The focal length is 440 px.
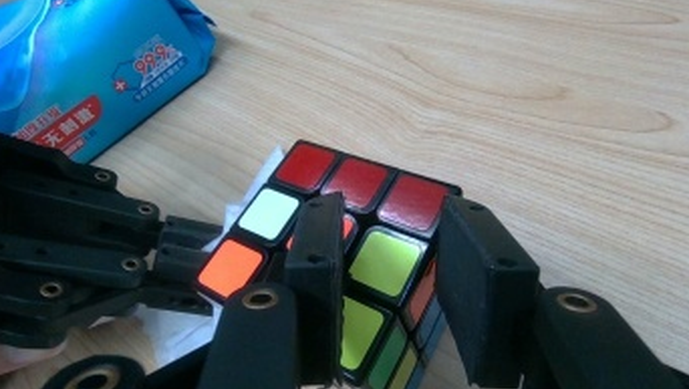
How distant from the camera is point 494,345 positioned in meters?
0.075

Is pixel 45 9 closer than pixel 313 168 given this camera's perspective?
No

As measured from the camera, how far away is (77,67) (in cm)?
22.3

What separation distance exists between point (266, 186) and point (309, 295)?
0.049m

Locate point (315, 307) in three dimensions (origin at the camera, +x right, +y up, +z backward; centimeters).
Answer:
(-0.5, -1.9, -7.2)

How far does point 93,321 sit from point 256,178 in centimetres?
10.0

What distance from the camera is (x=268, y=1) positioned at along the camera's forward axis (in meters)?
0.314

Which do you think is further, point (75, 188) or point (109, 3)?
point (109, 3)

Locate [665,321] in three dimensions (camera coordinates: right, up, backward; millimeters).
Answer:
(100, -39, -132)

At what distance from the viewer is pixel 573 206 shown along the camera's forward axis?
163mm

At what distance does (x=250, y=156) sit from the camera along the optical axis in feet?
0.736

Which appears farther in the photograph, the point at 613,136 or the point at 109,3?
the point at 109,3

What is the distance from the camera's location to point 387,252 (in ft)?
0.308

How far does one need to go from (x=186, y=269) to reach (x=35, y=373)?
3.94 inches

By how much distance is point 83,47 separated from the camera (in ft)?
0.730

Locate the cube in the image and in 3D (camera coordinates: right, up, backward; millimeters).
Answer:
[365, 254], at (5, -13, -94)

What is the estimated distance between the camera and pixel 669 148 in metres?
0.167

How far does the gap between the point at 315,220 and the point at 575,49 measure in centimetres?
18.4
